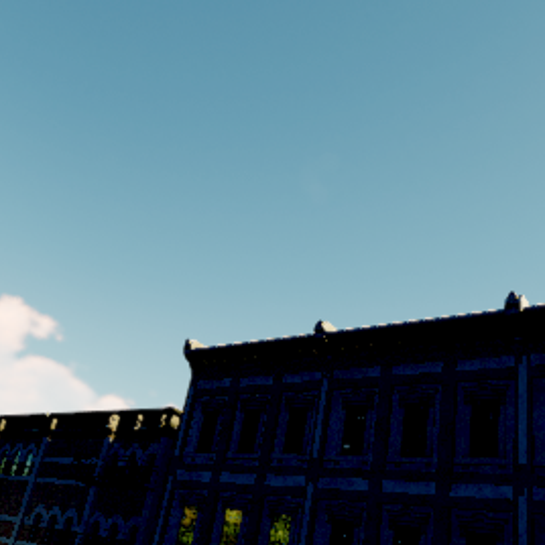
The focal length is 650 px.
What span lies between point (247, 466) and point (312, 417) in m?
2.32

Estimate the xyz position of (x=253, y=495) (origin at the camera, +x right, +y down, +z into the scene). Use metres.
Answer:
(-0.64, 6.13, 17.70)

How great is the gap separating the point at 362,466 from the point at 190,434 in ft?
20.1

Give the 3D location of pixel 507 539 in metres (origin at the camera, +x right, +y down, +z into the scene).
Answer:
(4.66, 5.53, 14.10)

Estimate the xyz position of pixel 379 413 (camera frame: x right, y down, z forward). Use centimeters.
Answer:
(254, 362, 1697)

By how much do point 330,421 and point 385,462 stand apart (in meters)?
2.03

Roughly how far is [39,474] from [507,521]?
59.8ft

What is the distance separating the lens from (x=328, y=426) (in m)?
17.8

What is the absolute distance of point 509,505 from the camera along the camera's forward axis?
14.2 meters

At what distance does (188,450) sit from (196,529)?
258cm

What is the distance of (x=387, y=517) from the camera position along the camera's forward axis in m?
15.6

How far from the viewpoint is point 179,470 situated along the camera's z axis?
64.6 ft

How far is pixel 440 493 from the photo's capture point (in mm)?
15114

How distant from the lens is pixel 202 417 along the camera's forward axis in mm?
20446

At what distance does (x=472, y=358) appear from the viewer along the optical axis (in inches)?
649

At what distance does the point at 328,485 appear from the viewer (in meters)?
16.7

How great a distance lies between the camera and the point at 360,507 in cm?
1595
